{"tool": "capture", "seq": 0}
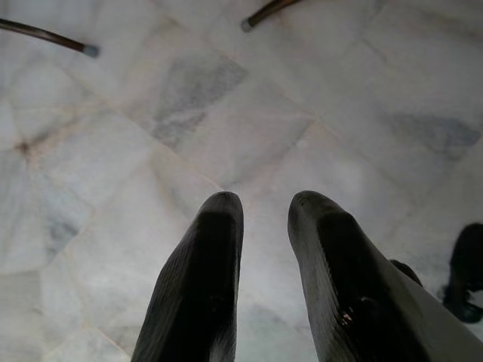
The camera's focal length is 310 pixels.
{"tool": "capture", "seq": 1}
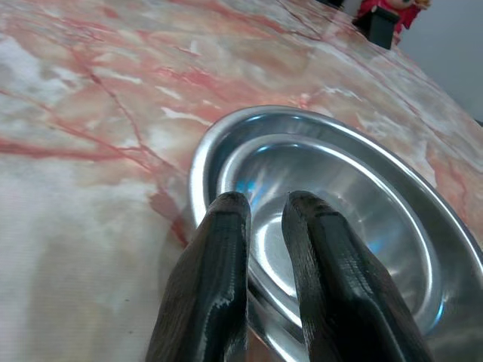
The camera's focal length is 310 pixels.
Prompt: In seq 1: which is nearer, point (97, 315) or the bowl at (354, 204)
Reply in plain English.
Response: Going with point (97, 315).

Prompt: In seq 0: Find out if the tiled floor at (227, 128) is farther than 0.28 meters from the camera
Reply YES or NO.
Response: YES

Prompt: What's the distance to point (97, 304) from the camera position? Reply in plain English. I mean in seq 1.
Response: Around 0.126 meters.

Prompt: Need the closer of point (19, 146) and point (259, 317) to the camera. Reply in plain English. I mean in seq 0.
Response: Point (259, 317), by the look of it.

